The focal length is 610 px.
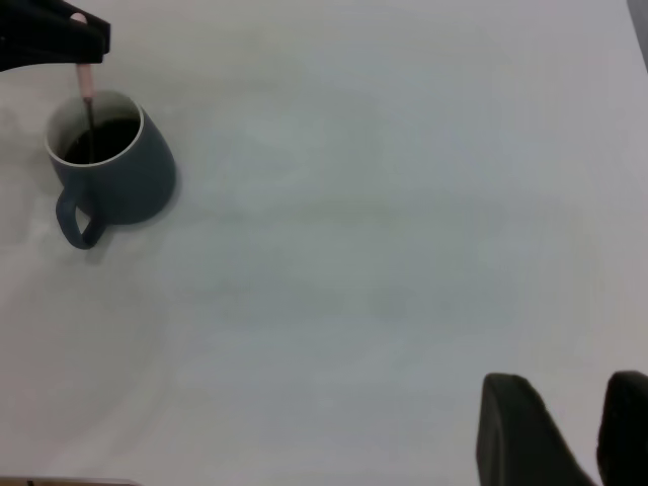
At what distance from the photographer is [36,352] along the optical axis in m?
0.498

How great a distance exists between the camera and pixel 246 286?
0.526 metres

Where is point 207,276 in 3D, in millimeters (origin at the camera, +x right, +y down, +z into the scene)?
(-96, 25, 530)

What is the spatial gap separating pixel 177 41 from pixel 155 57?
0.105 feet

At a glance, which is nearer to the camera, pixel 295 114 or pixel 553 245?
pixel 553 245

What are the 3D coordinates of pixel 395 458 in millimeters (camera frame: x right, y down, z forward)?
(57, 155, 457)

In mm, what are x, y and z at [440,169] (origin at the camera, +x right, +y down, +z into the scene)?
(116, -75, 584)

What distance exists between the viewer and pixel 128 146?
53.5 centimetres

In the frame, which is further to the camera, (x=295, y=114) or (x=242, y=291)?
(x=295, y=114)

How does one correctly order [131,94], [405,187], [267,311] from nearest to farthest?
[267,311] → [405,187] → [131,94]

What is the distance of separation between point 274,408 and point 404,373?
4.14 inches

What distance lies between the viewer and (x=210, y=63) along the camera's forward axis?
653 millimetres

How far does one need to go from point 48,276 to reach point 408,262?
0.310 meters

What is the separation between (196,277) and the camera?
0.530 meters

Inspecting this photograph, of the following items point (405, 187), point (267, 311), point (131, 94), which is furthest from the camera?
point (131, 94)

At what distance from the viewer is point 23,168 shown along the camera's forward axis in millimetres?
587

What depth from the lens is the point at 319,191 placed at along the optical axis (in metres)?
0.573

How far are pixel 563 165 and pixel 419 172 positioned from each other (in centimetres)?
13.5

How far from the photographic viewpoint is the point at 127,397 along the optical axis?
0.480 meters

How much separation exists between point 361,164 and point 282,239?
110mm

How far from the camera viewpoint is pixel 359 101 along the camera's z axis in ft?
2.053

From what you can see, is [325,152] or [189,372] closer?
[189,372]

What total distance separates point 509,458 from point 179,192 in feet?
1.680
